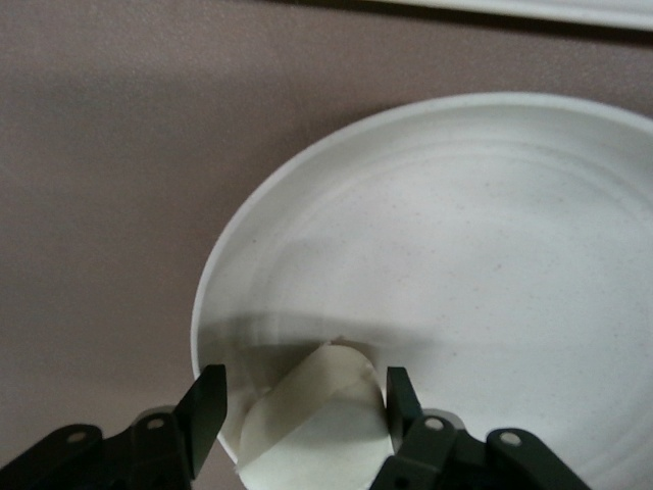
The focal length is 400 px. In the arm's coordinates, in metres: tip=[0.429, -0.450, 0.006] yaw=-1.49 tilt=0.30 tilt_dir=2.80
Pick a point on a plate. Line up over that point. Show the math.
Plate: at (469, 256)
Where the gripper would land: (304, 398)
Gap right in the picture ≈ 0.061 m
Gap up in the picture ≈ 0.062 m
Picture right, in the arm's axes = (cos(yaw), sin(yaw)) = (cos(-1.49), sin(-1.49)) = (0.081, -0.997)
Picture up, in the arm's axes = (-sin(yaw), cos(yaw)) = (0.997, 0.081)
Move = gap right · picture right + gap up · picture up = 0.061 · (0.081, -0.997) + 0.062 · (0.997, 0.081) = (0.067, -0.056) m
Target = tip + move = (0.429, -0.450) + (0.067, -0.056) = (0.496, -0.506) m
Length of the move = √(0.067² + (-0.056)²) = 0.087 m
Lined up already (within 0.02 m)? 0.087 ≥ 0.02, so no
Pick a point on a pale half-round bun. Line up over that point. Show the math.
Pale half-round bun: at (317, 419)
Where the gripper would land: (304, 398)
Gap right in the picture ≈ 0.009 m
Gap up in the picture ≈ 0.016 m (measured in the arm's xy plane; from this camera angle, the point appears below the landing spot)
Picture right, in the arm's axes = (cos(yaw), sin(yaw)) = (cos(-1.49), sin(-1.49)) = (0.081, -0.997)
Picture up, in the arm's axes = (-sin(yaw), cos(yaw)) = (0.997, 0.081)
Move = gap right · picture right + gap up · picture up = 0.009 · (0.081, -0.997) + 0.016 · (0.997, 0.081) = (0.017, -0.008) m
Target = tip + move = (0.429, -0.450) + (0.017, -0.008) = (0.446, -0.458) m
Length of the move = √(0.017² + (-0.008)²) = 0.019 m
Lined up already (within 0.02 m)? 0.019 < 0.02, so yes
